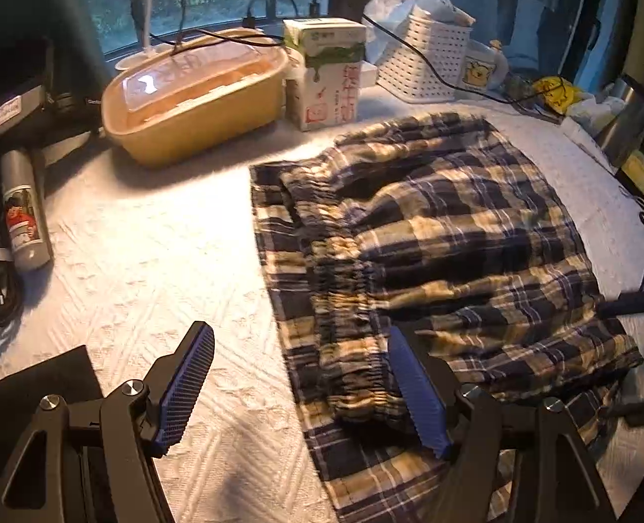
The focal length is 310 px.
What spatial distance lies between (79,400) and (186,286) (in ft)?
0.321

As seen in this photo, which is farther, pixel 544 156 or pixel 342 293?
pixel 544 156

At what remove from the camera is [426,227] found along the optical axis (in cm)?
15.9

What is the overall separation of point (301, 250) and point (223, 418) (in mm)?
105

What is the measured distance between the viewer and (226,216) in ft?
0.671

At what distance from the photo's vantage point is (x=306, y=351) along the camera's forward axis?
15.0 centimetres

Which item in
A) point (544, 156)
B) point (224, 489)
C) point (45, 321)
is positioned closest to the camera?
point (224, 489)

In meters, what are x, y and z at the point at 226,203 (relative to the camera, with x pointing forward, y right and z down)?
(0.211, -0.069, -0.041)

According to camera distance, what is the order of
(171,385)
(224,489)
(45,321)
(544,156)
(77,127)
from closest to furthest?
(171,385), (224,489), (45,321), (77,127), (544,156)

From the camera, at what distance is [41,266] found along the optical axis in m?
0.161

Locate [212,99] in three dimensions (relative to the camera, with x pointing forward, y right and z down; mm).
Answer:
(194, -80, -120)

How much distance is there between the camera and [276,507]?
0.361ft

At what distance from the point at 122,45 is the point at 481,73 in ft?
6.016

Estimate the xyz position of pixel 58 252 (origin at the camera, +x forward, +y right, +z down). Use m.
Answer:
(0.170, -0.200, -0.004)

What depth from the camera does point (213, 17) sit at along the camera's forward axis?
1268 millimetres

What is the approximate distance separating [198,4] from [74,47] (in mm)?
1664

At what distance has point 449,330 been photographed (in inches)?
5.45

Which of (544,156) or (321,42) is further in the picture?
(544,156)

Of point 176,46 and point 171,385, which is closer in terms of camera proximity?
point 171,385

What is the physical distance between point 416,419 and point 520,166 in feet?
0.727

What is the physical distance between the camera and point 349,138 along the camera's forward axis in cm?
19.2

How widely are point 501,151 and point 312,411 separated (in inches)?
9.29

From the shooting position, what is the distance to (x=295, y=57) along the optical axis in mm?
222
